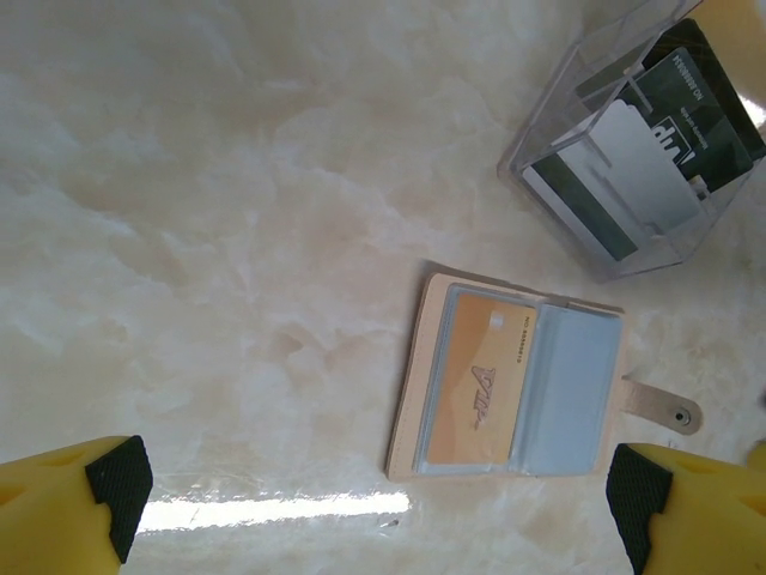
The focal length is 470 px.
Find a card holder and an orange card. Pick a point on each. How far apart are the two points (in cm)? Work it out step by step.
Card holder: at (409, 395), depth ≈ 22.9 cm
Orange card: at (479, 385), depth ≈ 24.3 cm
Gap across the image ≈ 3.7 cm
Depth gap = 24.3 − 22.9 = 1.4 cm
Total distance = √(gap across the image² + depth gap²) = √(3.7² + 1.4²) = 4.0 cm
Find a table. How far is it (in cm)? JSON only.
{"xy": [239, 240], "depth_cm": 19.1}
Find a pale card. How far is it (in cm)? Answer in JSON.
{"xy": [642, 162], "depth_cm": 23.2}
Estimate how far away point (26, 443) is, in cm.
16.4
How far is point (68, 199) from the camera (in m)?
0.164
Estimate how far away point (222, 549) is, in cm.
19.9
